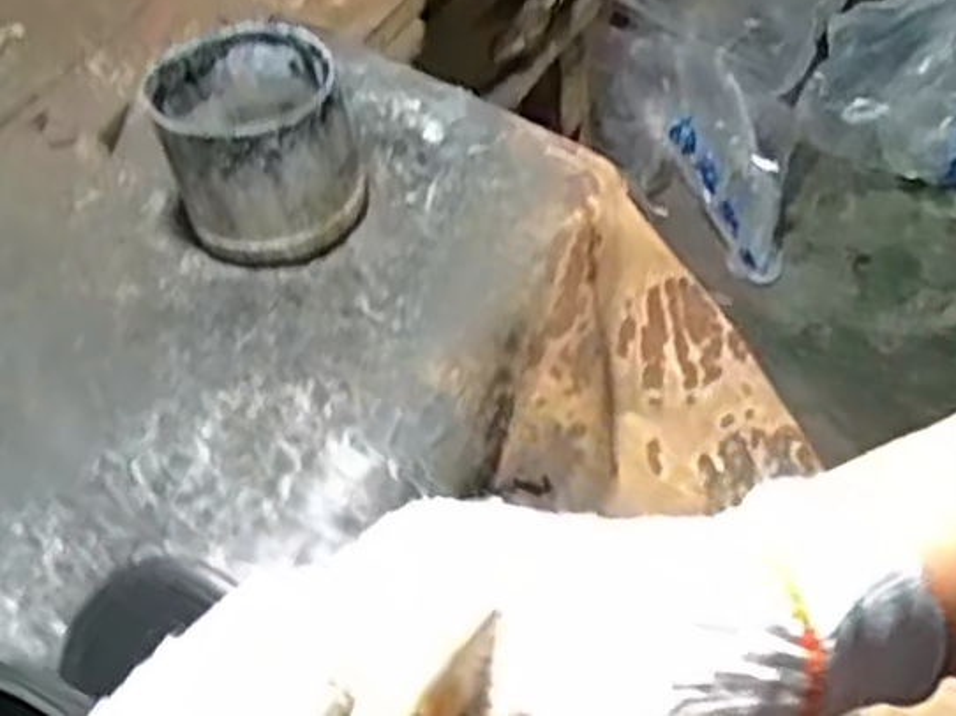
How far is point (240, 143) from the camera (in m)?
0.555
